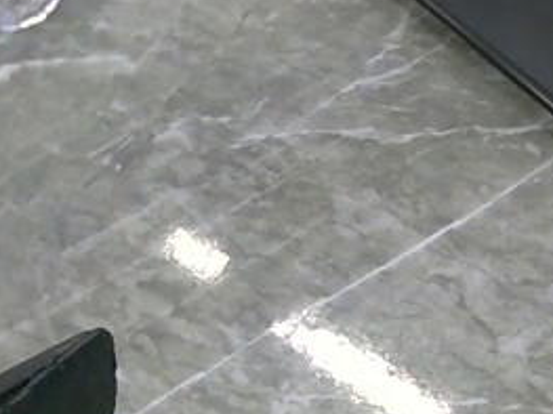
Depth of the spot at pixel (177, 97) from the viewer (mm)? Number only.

498

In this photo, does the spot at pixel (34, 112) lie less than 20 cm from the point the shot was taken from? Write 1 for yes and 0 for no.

0

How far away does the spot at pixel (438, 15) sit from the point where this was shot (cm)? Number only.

45.7

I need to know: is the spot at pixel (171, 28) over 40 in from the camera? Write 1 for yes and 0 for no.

0

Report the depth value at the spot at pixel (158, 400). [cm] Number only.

40.9

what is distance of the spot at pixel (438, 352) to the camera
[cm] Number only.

37.9

